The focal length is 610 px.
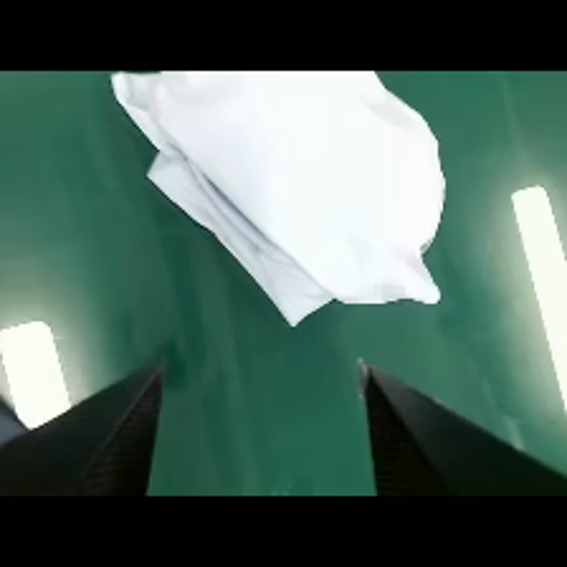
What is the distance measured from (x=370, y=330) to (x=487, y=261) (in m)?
0.117

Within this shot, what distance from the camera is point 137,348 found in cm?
41.8

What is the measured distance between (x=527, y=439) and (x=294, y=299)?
21.9cm

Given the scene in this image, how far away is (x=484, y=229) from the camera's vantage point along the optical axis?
1.614ft

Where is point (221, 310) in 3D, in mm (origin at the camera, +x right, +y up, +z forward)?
(-30, -12, 434)

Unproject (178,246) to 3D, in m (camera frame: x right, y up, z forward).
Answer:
(-0.061, 0.033, 0.434)

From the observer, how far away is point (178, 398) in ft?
1.374

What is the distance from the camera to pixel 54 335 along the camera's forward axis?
407 mm

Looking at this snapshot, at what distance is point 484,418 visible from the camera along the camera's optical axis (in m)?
0.468

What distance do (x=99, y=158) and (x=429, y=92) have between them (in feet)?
0.889

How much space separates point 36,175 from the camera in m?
0.423

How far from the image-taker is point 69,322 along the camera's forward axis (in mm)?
410

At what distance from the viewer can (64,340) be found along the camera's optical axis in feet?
1.338

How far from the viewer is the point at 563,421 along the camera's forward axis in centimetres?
48.2

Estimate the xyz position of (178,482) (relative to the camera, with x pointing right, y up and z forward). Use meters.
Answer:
(-0.058, -0.128, 0.411)

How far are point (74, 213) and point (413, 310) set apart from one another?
0.260m

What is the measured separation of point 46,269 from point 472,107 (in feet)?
1.190

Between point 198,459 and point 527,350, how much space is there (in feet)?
0.893
